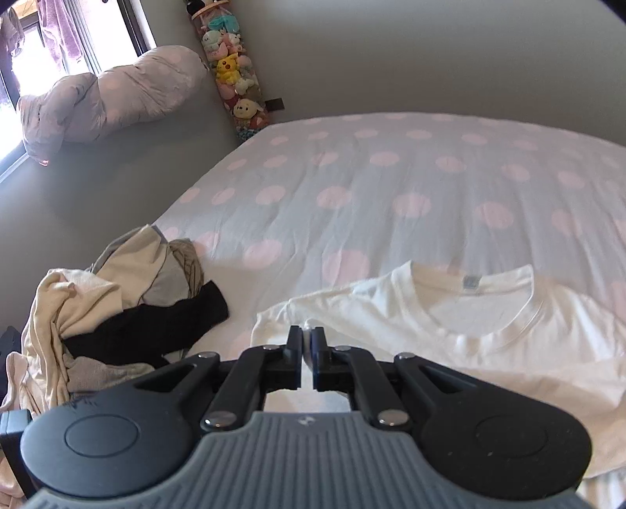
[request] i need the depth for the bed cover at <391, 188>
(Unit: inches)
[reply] Around 21.0 in.
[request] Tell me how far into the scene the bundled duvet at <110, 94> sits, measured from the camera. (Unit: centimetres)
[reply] Around 94.1 cm.
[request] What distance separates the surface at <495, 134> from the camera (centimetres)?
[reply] Around 62.5 cm.
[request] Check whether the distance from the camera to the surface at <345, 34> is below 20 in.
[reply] No.
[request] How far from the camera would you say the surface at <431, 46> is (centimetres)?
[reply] Around 111.9 cm.
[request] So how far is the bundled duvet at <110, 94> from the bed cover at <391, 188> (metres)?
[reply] Around 1.285 m.
